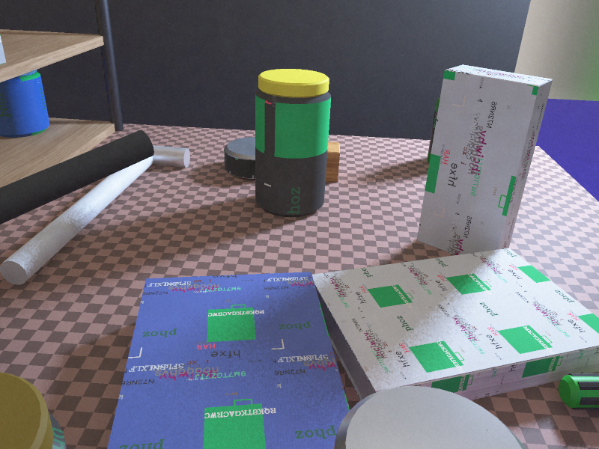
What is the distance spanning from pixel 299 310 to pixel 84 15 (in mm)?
900

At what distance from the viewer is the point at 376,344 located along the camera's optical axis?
0.367 m

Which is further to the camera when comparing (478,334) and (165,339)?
(478,334)

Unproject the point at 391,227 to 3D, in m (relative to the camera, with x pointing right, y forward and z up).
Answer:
(0.104, 0.585, -0.003)

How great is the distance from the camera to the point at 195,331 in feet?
1.180

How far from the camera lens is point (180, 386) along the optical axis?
314 mm

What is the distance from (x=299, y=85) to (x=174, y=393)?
333 millimetres

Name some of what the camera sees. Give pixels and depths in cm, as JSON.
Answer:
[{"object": "box", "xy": [481, 158], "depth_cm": 48.2}, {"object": "hammer", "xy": [82, 215], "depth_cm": 53.9}, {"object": "jar", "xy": [291, 141], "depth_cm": 54.9}, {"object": "book", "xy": [456, 325], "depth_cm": 38.9}]

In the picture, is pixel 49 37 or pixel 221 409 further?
pixel 49 37

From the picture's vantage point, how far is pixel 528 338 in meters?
0.379

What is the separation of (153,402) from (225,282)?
129 millimetres

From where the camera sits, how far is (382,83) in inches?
41.38

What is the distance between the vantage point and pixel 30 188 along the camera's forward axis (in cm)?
34.3

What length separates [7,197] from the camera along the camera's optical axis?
33.5cm

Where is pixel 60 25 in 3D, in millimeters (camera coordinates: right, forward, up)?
(-476, 1032, 397)

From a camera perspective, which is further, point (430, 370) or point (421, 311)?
point (421, 311)

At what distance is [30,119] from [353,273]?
1.878 ft

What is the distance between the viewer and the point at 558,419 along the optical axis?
347mm
